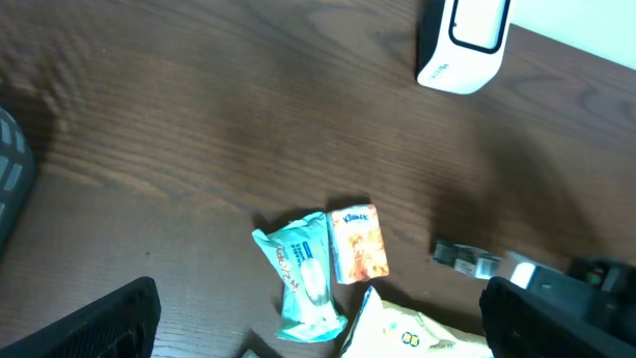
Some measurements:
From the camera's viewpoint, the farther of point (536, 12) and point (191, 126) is point (536, 12).
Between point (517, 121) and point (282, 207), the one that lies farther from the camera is point (517, 121).
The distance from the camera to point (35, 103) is 31 centimeters.
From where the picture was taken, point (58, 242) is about 30 centimeters away.
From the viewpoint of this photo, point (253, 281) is 33 centimeters away.
